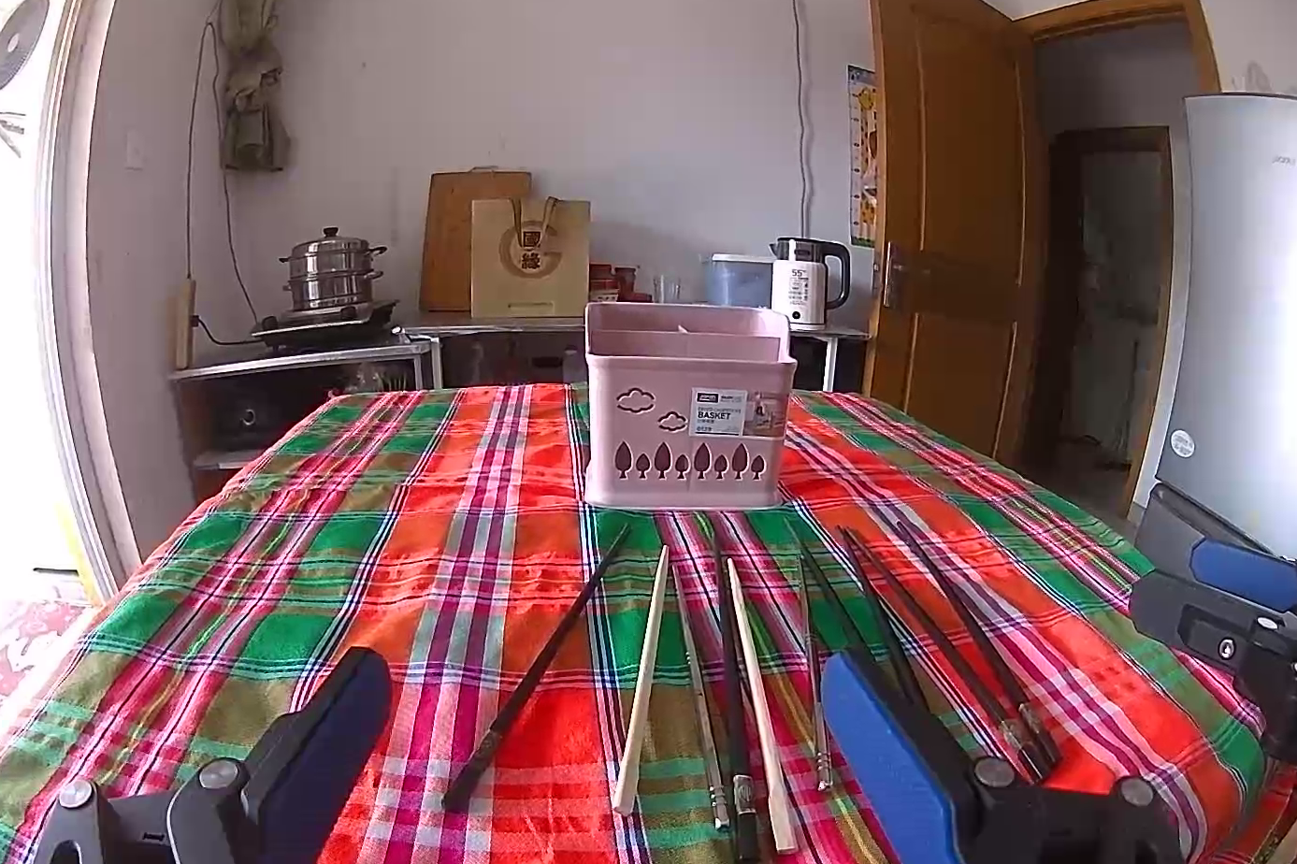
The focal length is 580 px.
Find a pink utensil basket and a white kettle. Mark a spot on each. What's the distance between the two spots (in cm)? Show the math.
Pink utensil basket: pixel (690, 388), depth ≈ 38.5 cm
White kettle: pixel (799, 269), depth ≈ 131.5 cm
Gap in the image plane ≈ 64.8 cm
Depth gap = 131.5 - 38.5 = 93.0 cm
Distance = √(gap in the image plane² + depth gap²) = √(64.8² + 93.0²) = 113.3 cm
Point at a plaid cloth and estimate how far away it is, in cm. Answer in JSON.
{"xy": [430, 531], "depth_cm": 36.9}
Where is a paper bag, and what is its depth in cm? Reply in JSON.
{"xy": [529, 249], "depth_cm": 139.4}
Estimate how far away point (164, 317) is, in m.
1.093
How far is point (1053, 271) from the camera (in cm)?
231.4
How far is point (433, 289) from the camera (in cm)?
160.0
